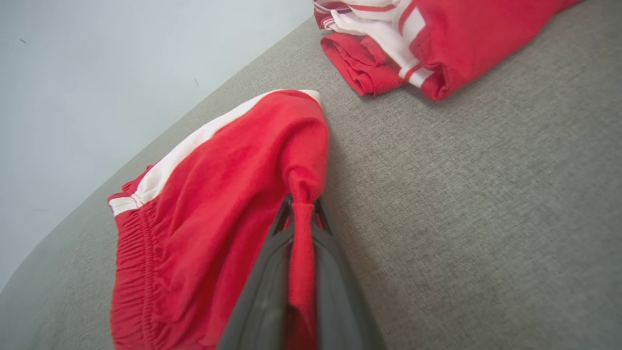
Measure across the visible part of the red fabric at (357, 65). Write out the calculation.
Physical span ≈ 3.5 cm
Edges: (343, 77), (380, 47)
Apparent span = √((380 − 343)² + (77 − 47)²) = 48 px
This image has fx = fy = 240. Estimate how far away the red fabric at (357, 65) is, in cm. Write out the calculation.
Depth = focal length × physical span ÷ apparent span = 240 × 3.5 ÷ 48 = 17.5 cm
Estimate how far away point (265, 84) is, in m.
0.260
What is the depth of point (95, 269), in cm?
22.1
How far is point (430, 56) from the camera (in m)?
0.117
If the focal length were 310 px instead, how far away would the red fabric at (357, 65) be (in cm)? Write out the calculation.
Depth = focal length × physical span ÷ apparent span = 310 × 3.5 ÷ 48 = 22.6 cm
